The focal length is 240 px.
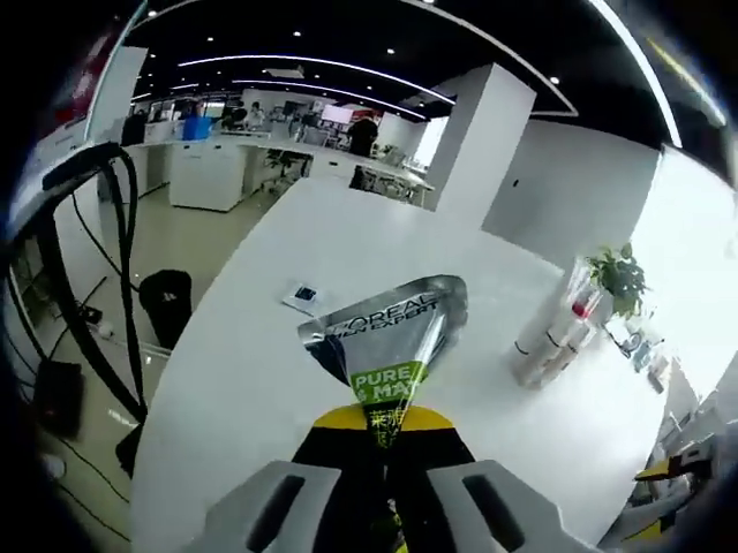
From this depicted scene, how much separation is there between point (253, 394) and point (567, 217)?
3.158 metres

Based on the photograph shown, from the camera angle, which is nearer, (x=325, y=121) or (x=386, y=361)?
(x=386, y=361)

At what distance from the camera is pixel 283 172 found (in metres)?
3.105

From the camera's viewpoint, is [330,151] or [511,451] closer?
[511,451]

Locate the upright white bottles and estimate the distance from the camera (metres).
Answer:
[554, 334], 0.250 metres

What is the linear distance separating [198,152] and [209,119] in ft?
1.617

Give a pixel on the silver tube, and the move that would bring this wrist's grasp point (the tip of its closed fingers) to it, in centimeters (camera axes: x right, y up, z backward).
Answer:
(386,334), offset (0.5, 3.1, 2.0)

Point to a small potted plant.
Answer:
(617, 277)

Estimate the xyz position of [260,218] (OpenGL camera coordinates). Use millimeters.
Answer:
(-1221, 736, -2184)

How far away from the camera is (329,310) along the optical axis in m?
0.292

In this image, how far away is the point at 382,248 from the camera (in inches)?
19.68

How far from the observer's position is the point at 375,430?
0.087 meters

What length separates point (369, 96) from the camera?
4407 millimetres

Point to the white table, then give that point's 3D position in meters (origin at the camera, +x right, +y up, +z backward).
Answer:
[265, 380], at (-0.099, -0.078, -0.185)

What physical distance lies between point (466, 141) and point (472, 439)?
2.759 meters

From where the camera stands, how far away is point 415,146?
5.041 metres

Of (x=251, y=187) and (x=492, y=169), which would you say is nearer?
(x=492, y=169)

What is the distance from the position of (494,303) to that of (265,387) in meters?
0.439

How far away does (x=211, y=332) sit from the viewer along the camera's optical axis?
200mm

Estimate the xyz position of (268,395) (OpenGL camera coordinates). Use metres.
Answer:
(-0.094, -0.088, -0.175)

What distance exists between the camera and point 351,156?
2.672 metres
